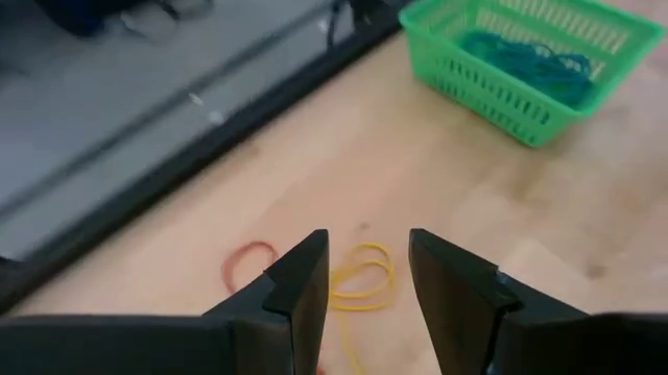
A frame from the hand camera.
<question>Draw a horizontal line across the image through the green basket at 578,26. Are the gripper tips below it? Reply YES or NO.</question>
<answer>YES</answer>
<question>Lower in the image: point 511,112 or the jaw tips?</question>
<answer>the jaw tips</answer>
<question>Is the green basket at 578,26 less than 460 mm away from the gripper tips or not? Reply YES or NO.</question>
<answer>YES</answer>
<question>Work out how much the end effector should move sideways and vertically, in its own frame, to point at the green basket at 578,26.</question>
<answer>181 mm to the right, 88 mm up</answer>
